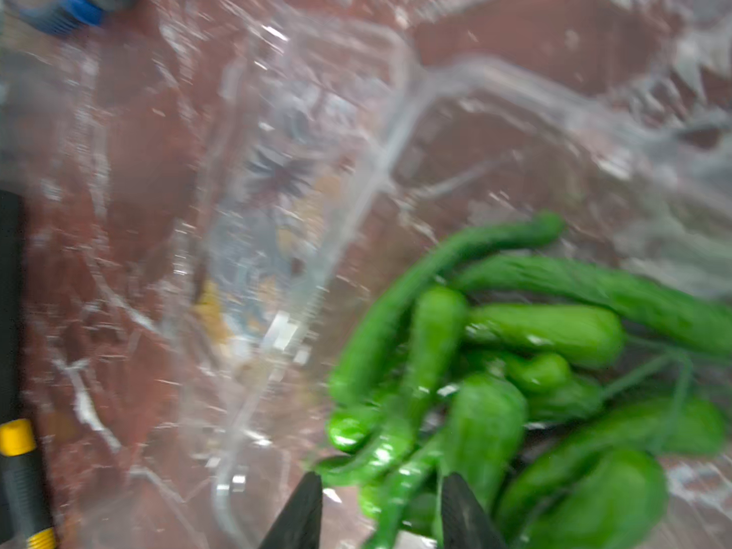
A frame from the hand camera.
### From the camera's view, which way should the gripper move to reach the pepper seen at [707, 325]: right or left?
right

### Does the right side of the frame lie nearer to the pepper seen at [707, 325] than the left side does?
yes

